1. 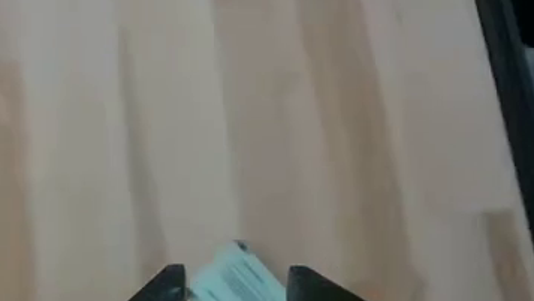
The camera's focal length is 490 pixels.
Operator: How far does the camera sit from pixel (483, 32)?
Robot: 0.28 m
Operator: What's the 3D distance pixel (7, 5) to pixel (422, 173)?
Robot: 0.21 m
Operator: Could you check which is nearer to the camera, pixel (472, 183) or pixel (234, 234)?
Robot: pixel (234, 234)
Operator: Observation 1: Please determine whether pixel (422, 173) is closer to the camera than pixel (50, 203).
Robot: nope
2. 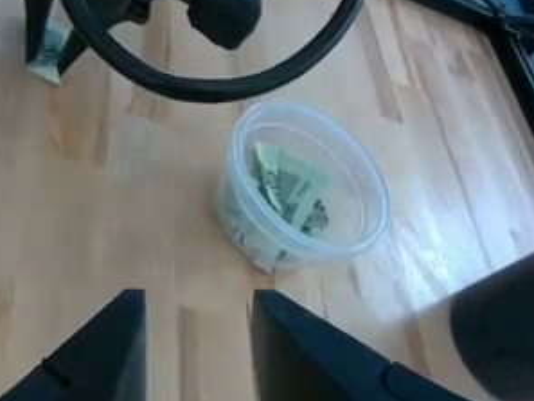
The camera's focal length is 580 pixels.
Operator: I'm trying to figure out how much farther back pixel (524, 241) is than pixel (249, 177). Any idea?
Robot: 0.21 m
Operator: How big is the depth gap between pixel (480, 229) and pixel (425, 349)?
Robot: 0.11 m
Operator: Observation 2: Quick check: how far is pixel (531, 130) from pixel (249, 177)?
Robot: 0.44 m
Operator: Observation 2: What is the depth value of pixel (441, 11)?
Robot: 0.70 m
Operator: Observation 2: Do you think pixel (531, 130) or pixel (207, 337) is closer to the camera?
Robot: pixel (207, 337)
